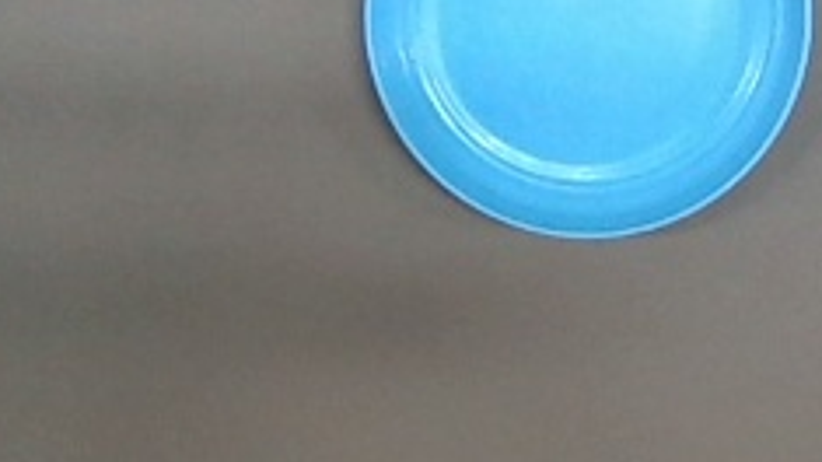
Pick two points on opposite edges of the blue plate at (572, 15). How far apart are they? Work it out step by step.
Real size ≈ 19.6 cm
Edges: (365, 15), (809, 15)
Size in the image = 809 - 365 = 444 px
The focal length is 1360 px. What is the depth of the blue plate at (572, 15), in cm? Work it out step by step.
Depth = focal length · real size / size in the image = 1360 · 19.6 / 444 = 60.0 cm
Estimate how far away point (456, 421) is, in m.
0.67
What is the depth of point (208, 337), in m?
0.67
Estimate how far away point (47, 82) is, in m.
0.65
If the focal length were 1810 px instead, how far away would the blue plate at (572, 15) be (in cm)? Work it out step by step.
Depth = focal length · real size / size in the image = 1810 · 19.6 / 444 = 79.9 cm
